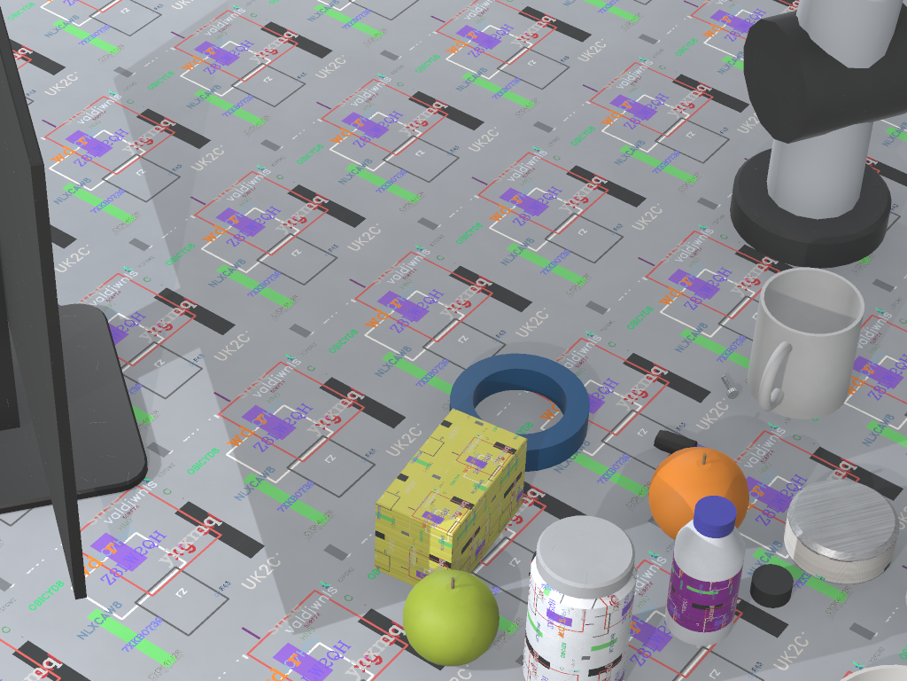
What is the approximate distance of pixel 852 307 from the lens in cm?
199.2

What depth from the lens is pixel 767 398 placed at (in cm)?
195.0

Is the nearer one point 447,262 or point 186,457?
point 186,457

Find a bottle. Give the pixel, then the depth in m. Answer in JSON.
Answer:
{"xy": [706, 574], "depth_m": 1.766}

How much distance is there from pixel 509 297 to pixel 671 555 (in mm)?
318

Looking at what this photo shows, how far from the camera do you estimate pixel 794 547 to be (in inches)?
73.58

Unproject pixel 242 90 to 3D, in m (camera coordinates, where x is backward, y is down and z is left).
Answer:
(-2.302, -0.234, 0.198)

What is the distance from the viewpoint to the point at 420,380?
6.622 feet

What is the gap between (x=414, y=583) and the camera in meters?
1.848

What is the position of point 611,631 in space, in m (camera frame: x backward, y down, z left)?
(-1.715, 0.203, -0.110)

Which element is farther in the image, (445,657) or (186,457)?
(186,457)

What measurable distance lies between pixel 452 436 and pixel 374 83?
21.87 inches

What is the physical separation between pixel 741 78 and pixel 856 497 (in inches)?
23.17

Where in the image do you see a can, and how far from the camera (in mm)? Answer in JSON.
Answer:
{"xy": [841, 531], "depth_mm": 1861}

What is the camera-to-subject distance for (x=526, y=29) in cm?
239.1

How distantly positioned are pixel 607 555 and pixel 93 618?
0.395 meters

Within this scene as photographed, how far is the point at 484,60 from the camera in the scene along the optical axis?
2.351 m

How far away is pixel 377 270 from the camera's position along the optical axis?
2.120 m
